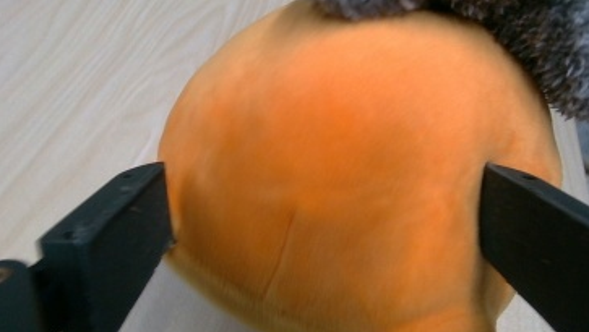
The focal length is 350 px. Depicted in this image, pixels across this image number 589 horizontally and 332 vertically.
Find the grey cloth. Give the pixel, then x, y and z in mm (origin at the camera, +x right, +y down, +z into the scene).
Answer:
[495,10], at (55, -42, 94)

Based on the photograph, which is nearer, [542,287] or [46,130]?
[542,287]

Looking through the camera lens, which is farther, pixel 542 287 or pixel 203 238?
pixel 203 238

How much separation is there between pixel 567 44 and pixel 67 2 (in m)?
0.333

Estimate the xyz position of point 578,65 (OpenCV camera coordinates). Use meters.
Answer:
(0.071, -0.025, 0.088)

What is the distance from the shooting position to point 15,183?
0.608 feet

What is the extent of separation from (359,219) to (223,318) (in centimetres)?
9.0

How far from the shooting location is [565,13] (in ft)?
0.287

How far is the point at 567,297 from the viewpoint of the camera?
2.62 inches

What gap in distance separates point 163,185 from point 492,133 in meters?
0.084

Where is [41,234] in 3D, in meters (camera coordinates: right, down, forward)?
(-0.124, 0.033, 0.169)

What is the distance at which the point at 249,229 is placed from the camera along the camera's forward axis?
9.4 cm

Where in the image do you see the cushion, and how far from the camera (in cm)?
[335,122], 8.4 cm

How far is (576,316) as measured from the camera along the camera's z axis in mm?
65

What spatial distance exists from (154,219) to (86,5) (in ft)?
0.880

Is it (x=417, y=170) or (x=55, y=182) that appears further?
(x=55, y=182)

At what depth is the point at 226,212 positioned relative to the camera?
97 mm

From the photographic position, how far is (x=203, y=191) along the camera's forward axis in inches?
3.95

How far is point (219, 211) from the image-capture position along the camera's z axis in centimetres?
9.8
